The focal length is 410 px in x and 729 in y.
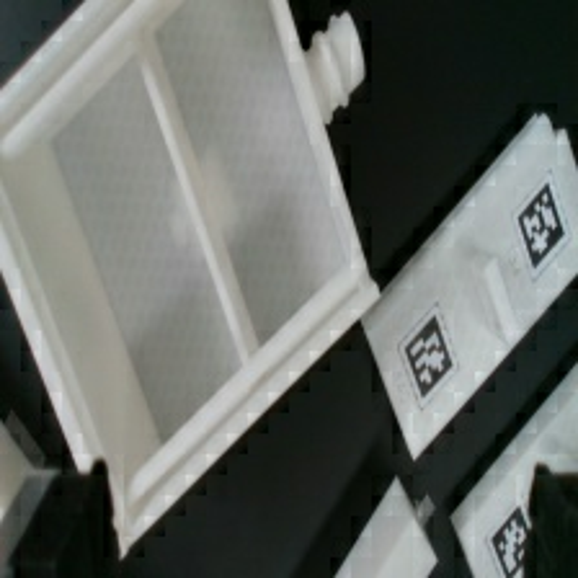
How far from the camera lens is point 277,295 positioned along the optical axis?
0.765ft

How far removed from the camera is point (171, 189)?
0.225 meters

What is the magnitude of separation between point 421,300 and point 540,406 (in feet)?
0.294

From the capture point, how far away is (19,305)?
0.165m

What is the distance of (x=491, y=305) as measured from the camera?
21.6 centimetres

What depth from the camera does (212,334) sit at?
233 millimetres

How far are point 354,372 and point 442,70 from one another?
0.356 feet

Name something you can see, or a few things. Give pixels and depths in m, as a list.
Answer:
- cabinet shell [181,259]: 0.229 m

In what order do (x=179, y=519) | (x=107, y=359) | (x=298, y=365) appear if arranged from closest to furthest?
(x=298, y=365) < (x=107, y=359) < (x=179, y=519)

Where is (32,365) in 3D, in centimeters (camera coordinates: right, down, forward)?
(-14.7, 2.6, 23.0)

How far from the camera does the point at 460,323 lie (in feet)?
0.756

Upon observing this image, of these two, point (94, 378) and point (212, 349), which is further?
point (212, 349)

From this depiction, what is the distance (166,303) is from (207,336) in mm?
25

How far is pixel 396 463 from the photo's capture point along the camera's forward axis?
0.815ft

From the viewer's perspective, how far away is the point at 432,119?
0.760 ft

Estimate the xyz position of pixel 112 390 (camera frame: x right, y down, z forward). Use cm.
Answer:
(-9.0, 3.0, 20.4)

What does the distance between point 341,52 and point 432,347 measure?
0.106 meters
